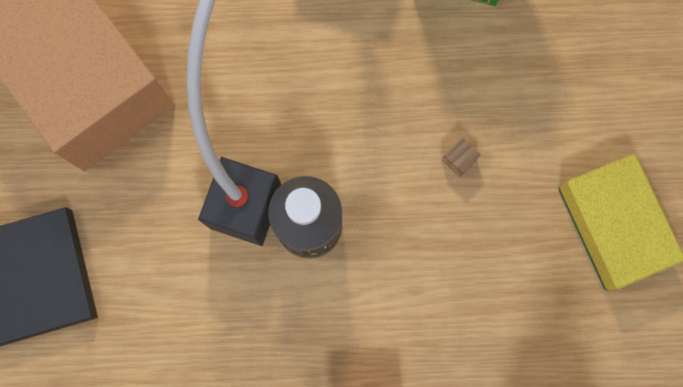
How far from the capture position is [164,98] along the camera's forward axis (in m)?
0.809

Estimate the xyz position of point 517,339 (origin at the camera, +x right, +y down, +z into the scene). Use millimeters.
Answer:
(175, 145, 803)

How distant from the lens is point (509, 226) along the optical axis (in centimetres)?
82.2

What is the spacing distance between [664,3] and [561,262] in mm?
301

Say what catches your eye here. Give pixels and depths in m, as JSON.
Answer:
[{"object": "cube", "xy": [461, 157], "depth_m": 0.807}]

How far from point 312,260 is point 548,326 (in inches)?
9.65

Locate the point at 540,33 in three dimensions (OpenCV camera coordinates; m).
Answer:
(0.211, -0.169, 0.856)

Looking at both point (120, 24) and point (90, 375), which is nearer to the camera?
point (90, 375)

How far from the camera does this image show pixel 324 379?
79.7 centimetres

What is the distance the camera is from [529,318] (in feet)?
2.646

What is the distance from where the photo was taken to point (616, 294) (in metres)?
0.810

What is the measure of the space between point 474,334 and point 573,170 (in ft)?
0.646

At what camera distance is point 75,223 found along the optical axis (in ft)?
2.692

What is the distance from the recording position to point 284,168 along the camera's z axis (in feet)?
2.731

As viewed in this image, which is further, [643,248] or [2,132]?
[2,132]

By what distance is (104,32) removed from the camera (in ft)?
2.497

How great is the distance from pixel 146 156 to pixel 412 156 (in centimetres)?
27.5

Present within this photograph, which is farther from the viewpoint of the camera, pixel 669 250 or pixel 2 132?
pixel 2 132
